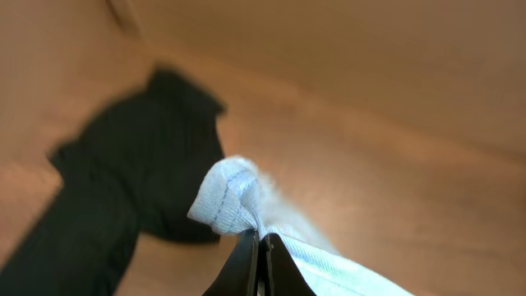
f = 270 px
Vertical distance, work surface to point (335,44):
0.198 m
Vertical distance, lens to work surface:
0.547 m
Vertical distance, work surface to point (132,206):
0.023 m
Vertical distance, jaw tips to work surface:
0.447 m
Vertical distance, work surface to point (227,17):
0.179 m
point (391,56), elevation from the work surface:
0.212 m
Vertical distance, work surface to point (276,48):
0.138 m
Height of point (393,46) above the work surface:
0.235 m
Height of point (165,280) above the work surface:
0.000 m
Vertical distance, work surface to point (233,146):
0.000 m
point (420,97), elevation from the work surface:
0.131 m
